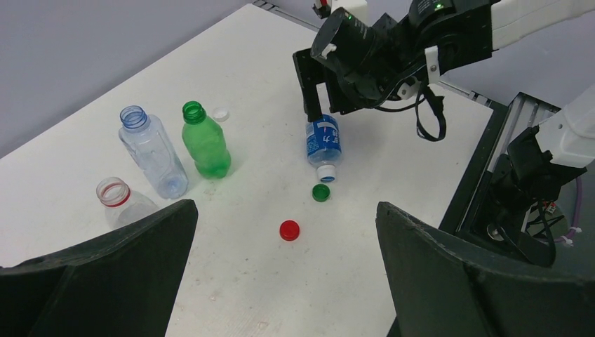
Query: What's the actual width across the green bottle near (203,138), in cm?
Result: Approximately 6.1 cm
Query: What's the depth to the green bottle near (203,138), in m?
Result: Approximately 0.451 m
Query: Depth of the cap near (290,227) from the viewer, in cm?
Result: Approximately 48.6 cm
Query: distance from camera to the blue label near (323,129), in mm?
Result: Approximately 532 mm
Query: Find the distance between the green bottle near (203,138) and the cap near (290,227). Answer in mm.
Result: Approximately 192 mm
